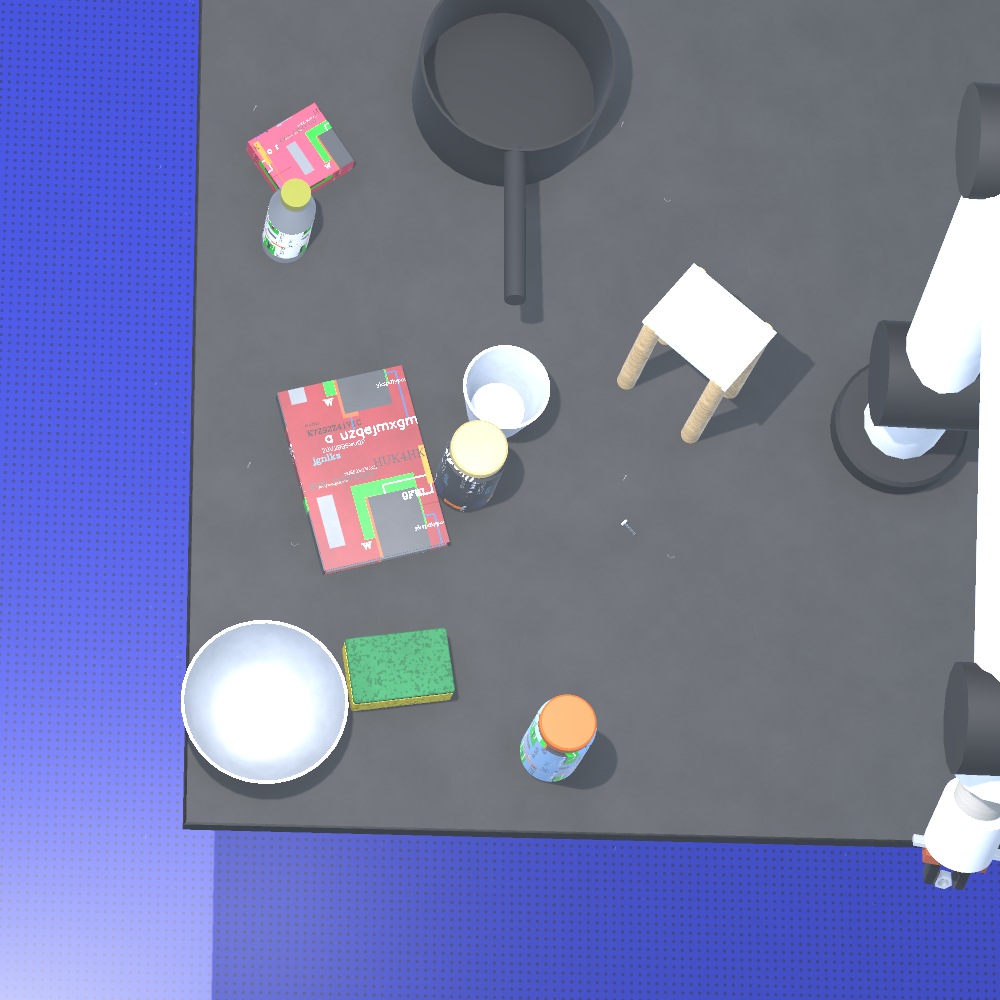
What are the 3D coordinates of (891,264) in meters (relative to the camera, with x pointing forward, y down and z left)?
(4.655, -0.245, -0.407)

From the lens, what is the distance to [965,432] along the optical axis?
457.9cm

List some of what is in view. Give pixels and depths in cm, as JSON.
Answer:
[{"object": "book", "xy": [362, 470], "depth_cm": 450.5}, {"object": "jar", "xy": [558, 738], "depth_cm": 433.0}]

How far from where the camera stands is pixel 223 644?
4.416 meters

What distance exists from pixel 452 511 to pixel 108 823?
0.959m

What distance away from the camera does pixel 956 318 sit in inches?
167.73

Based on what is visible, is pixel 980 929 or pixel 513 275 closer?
pixel 513 275

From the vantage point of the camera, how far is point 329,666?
4417 mm

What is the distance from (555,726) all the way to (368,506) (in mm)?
326

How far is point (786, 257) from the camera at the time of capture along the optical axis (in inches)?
182.79

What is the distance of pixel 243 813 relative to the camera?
4.414 metres

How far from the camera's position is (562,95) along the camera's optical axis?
15.278 feet

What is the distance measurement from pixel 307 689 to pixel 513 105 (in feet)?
2.179

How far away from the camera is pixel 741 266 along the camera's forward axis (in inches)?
182.44

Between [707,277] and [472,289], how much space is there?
0.957 ft

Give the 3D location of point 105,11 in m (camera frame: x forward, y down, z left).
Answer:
(5.581, -0.609, 0.492)

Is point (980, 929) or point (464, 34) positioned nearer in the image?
point (464, 34)
